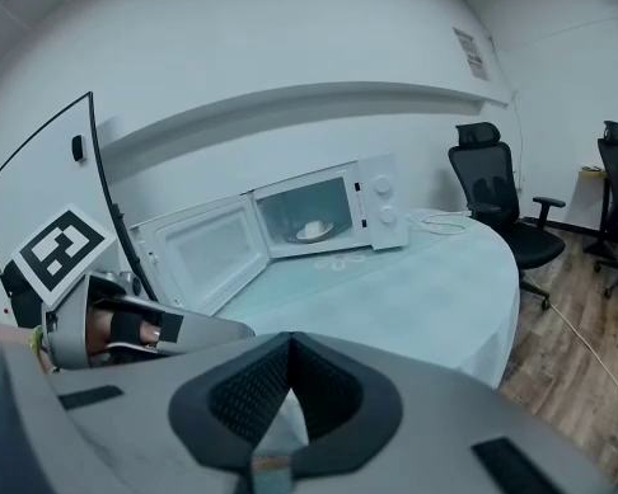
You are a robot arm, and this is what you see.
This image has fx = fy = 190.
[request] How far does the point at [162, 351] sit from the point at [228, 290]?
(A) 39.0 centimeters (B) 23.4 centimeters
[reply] A
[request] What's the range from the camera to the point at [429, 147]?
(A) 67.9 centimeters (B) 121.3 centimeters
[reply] B
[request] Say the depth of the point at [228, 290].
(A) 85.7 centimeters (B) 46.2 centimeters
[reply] B
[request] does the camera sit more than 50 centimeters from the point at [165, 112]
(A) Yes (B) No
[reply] A
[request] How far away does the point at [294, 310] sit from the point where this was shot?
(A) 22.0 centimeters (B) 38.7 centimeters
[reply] B
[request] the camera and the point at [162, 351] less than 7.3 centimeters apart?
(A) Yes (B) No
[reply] B
